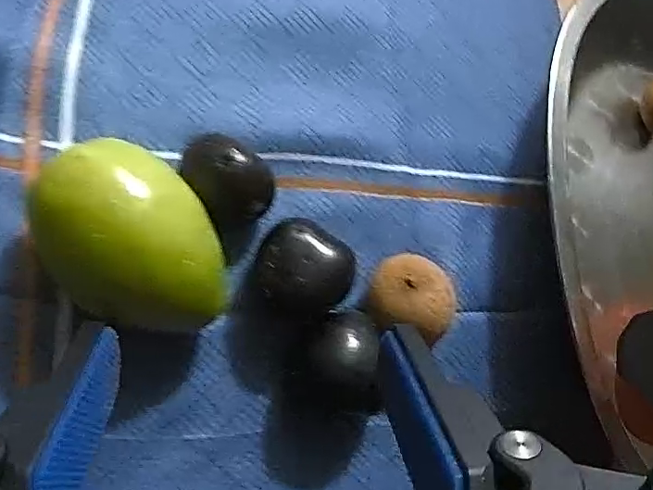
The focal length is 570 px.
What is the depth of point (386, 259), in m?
0.156
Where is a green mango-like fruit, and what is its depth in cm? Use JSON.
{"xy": [131, 243], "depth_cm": 11.9}
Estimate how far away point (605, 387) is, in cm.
13.4
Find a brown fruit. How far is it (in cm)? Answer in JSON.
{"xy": [411, 291], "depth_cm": 14.4}
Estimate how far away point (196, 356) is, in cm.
14.5
